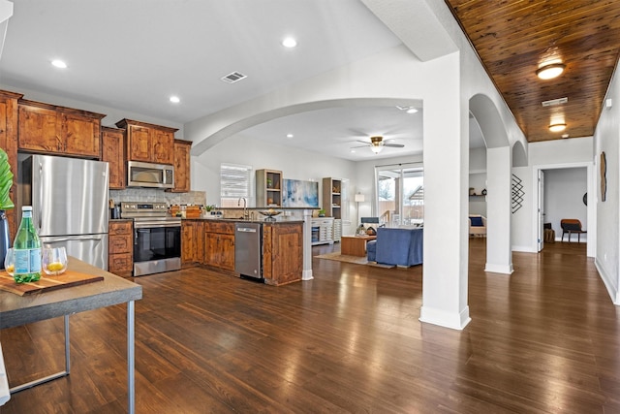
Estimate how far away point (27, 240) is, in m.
1.331
